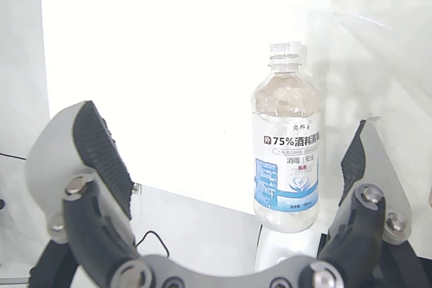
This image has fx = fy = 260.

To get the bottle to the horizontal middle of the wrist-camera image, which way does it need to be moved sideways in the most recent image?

left

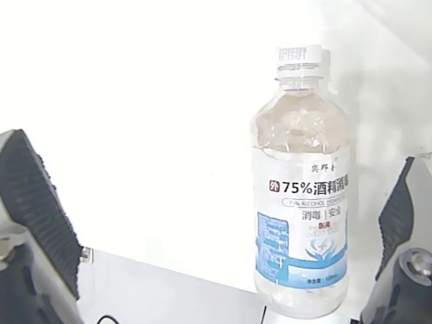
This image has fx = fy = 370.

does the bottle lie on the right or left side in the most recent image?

right

